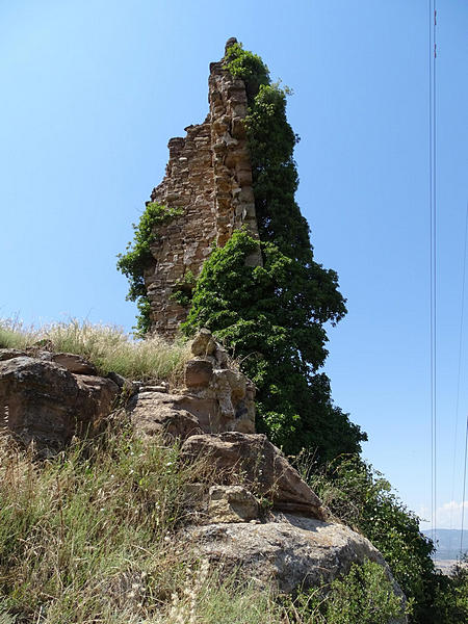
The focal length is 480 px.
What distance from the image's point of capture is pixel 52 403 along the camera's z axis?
15.4 feet

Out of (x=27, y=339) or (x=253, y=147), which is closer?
(x=27, y=339)

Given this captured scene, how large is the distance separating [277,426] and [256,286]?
343cm

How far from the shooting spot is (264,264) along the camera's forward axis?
443 inches

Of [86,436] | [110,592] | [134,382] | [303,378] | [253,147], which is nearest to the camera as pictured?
[110,592]

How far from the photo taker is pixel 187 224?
14.2 metres

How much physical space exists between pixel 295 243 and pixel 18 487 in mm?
9381

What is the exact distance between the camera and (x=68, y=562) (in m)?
3.07

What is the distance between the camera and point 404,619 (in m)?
4.60

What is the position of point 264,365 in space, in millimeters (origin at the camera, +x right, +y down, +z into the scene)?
(616, 1075, 9531)

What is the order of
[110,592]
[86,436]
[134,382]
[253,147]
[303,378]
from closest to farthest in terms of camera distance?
[110,592]
[86,436]
[134,382]
[303,378]
[253,147]

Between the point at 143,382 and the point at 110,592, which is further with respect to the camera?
the point at 143,382

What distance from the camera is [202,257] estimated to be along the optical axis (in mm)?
13570

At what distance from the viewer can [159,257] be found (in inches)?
557

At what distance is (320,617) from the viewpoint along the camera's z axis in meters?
3.72

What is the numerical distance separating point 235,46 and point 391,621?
46.6ft

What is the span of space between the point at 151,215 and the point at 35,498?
12140mm

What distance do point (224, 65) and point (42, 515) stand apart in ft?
44.9

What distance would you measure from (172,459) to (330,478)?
499 centimetres

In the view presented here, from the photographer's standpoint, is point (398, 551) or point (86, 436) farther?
point (398, 551)

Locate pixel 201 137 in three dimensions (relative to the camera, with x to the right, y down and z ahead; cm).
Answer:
(-104, -552, 1505)

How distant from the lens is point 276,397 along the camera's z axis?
9.18 metres

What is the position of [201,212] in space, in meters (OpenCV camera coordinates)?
(-0.98, -2.96, 14.16)
